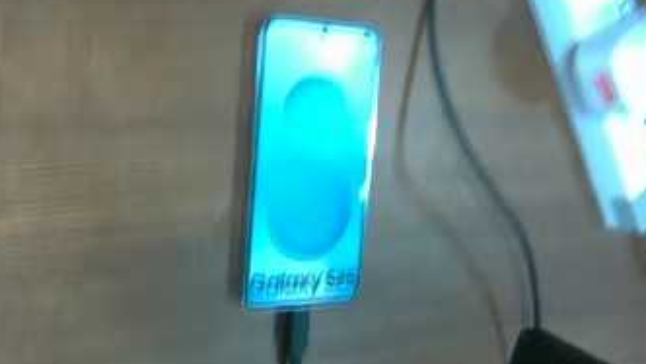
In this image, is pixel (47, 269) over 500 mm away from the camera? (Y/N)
N
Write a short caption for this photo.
Phone plugged into a cable
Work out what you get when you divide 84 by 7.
84 divided by 7 is 12.
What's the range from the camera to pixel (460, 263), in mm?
about 410 mm
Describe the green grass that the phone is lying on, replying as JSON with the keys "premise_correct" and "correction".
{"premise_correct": false, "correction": "The phone is lying on a brown, wood-look surface, not green grass."}
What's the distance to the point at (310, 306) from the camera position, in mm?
about 346 mm
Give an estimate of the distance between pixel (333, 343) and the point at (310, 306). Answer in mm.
about 31 mm
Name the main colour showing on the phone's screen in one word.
Blue
